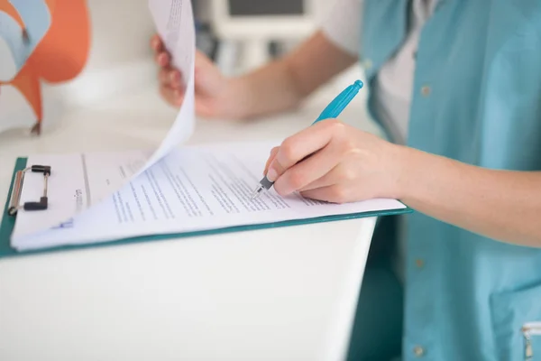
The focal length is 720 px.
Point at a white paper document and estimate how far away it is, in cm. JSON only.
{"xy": [179, 199], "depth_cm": 55.0}
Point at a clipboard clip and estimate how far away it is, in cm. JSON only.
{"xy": [19, 190], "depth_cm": 55.3}
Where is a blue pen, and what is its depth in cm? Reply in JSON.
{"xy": [323, 115], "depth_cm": 58.1}
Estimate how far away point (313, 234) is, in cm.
51.8
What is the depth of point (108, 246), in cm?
48.9
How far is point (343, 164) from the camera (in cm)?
54.3
